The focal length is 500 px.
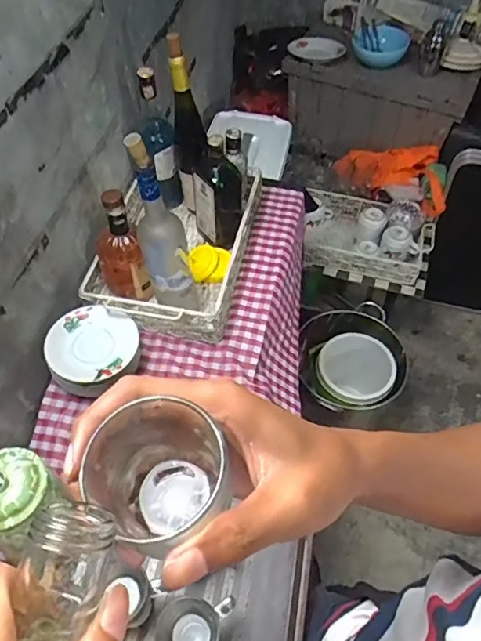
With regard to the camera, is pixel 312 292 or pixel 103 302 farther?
pixel 312 292

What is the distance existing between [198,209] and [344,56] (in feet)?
3.071

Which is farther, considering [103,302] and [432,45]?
[432,45]

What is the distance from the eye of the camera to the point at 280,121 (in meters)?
1.520

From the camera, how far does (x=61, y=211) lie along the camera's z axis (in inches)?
31.81

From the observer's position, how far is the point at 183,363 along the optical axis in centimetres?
87.9

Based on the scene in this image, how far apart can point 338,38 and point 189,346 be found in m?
1.275

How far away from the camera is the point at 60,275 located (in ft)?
2.871

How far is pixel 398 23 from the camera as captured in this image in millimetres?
1584

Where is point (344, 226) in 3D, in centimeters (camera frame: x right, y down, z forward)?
(33.7, -30.4, 162.8)

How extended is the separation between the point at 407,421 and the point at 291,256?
36.83 inches

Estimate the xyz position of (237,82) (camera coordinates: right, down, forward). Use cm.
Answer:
(-1.0, -86.5, 182.2)

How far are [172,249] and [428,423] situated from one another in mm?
1271

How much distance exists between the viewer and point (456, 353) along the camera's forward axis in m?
1.867

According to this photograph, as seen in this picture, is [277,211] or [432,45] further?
[432,45]

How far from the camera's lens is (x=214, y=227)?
3.299ft

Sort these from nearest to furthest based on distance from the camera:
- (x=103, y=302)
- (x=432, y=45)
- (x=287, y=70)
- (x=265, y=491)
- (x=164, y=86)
(x=265, y=491), (x=103, y=302), (x=164, y=86), (x=432, y=45), (x=287, y=70)

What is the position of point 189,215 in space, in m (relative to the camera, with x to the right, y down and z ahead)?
(-0.114, -0.233, 1.111)

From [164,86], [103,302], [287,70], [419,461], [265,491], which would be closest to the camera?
[265,491]

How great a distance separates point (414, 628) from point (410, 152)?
61.33 inches

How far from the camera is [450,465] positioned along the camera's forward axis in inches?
12.99

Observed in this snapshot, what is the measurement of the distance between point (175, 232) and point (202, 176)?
0.628ft

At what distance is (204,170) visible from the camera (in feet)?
3.073
